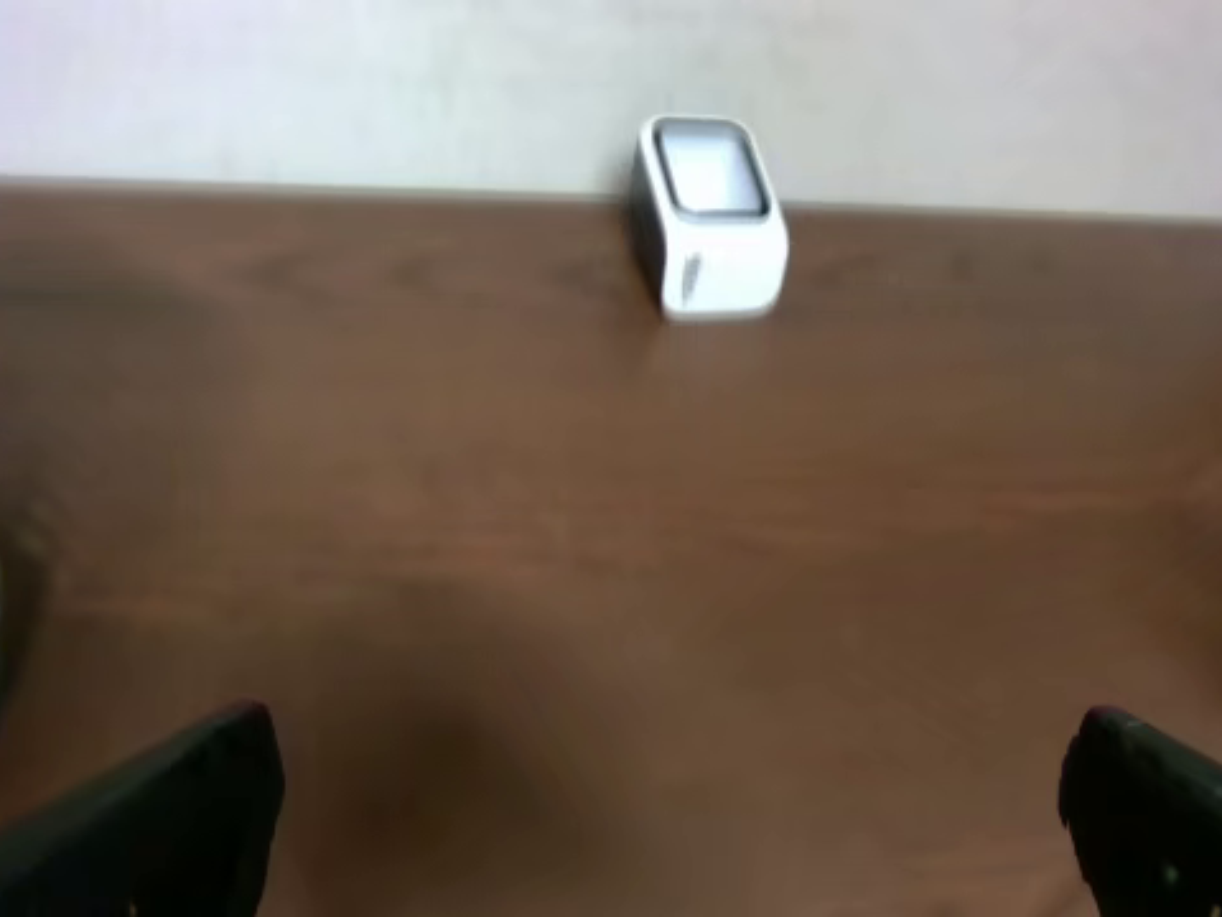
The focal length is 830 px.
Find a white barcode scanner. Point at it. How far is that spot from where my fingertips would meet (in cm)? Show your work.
Where the fingertips would meet: pixel (657, 752), depth: about 9.5 cm
White barcode scanner: pixel (706, 217), depth: about 53.4 cm
Forward = object depth - fingertip depth = 53.4 - 9.5 = 43.9 cm
Right of the fingertips: about 2.7 cm
Down from the fingertips: about -19.0 cm
Straight-line distance = sqrt(forward^2 + right^2 + down^2) = sqrt(43.9^2 + 2.7^2 + (-19.0)^2) = 47.9 cm
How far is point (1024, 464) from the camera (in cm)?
52.5
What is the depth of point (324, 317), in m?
0.497
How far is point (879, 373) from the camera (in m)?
0.562
